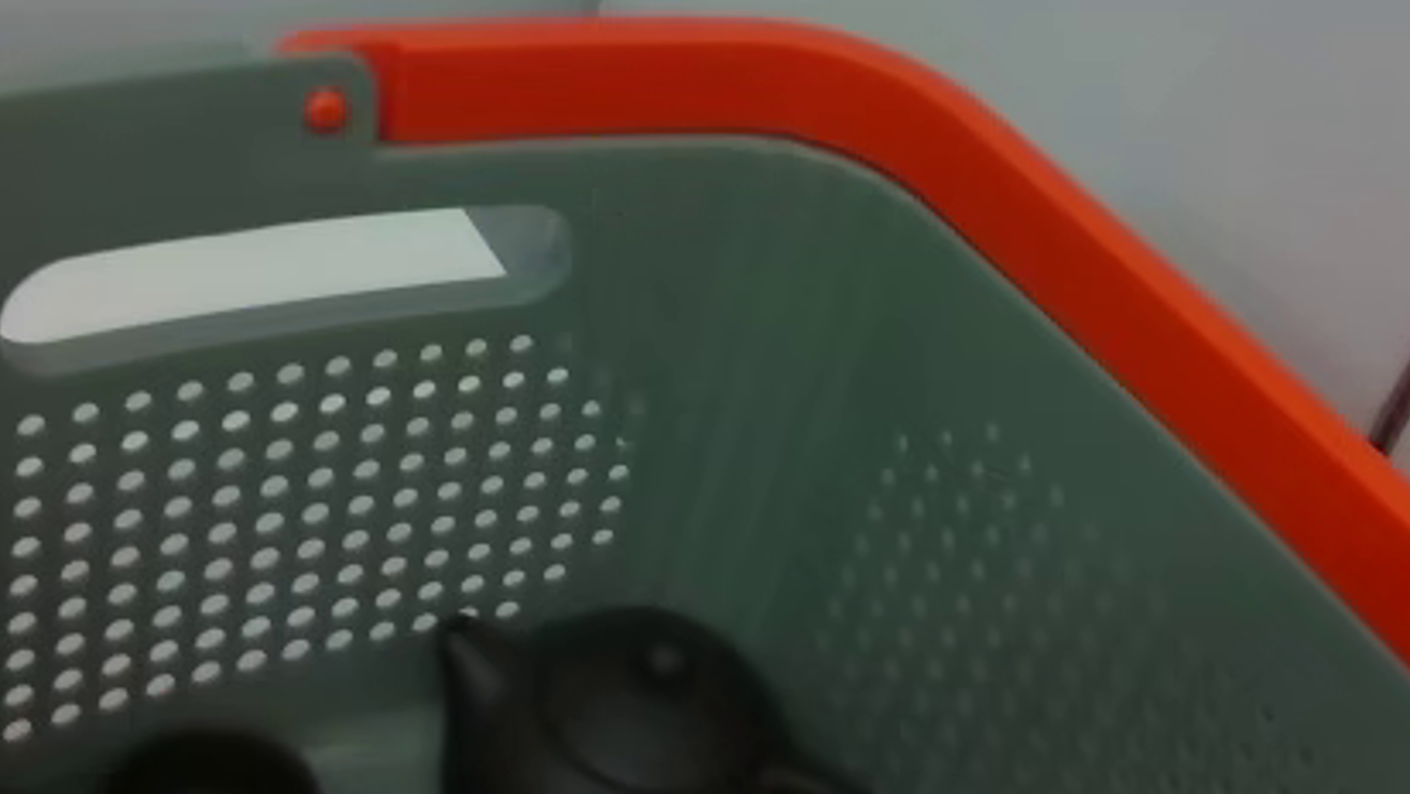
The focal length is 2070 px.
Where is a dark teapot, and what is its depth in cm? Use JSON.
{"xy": [627, 785], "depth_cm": 44.4}
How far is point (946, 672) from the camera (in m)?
0.46
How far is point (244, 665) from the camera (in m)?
0.46
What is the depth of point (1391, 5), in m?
0.40
